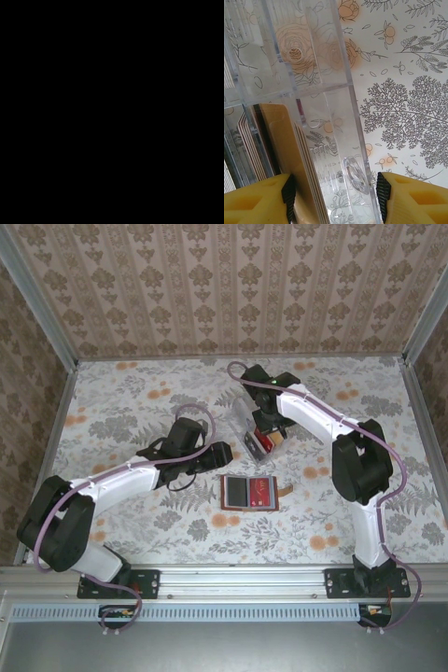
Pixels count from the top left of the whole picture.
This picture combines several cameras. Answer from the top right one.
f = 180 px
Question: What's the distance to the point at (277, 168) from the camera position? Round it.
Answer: 9 cm

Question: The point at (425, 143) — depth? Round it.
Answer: 21 cm

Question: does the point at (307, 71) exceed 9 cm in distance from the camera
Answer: yes

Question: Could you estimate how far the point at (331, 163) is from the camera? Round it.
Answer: 18 cm

